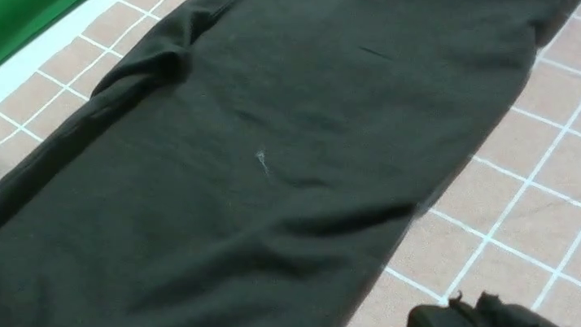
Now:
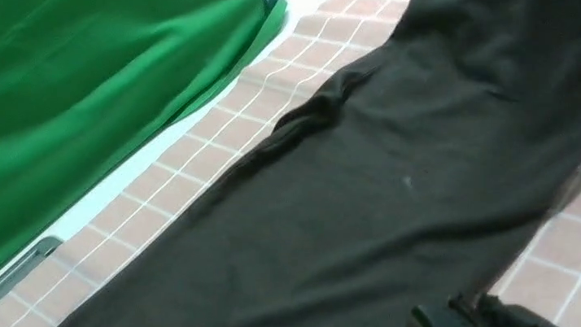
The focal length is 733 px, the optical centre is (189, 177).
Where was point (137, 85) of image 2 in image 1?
out of view
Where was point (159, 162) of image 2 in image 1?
[93, 31]
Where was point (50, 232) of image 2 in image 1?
out of view
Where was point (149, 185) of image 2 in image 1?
[79, 60]
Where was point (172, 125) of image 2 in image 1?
out of view
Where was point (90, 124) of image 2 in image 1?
out of view
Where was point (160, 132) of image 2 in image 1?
out of view
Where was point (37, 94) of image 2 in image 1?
out of view
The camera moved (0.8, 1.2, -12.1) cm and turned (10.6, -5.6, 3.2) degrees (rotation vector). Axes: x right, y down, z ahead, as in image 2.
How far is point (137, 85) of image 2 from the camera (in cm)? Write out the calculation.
In image 1: out of view, so can't triangulate
Depth ≈ 75.1 cm
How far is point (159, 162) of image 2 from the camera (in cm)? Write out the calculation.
In image 1: (93, 31)
Lens distortion: small
With the camera's turn undone = (93, 31) rotated by (-10.6, 5.6, -3.2) degrees = (162, 173)
Parallax in y = 173 - 162 = 11 px
Pixels from centre = 173 - 177 = -4 px
Depth = (focal length * move down - pixels from centre * move ahead) / parallax = (733 * 1.2 - (-4) * (-12.1)) / 11 = (879.6 - 48.4) / 11 = 831.2 / 11 = 75.6 cm
